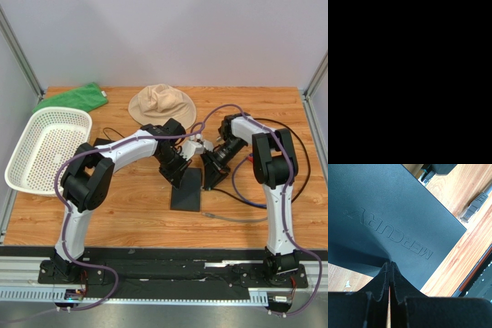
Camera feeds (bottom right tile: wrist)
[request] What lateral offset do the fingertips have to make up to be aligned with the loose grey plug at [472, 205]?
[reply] My estimate is 0.11 m to the right.
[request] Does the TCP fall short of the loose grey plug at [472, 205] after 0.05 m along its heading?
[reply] Yes.
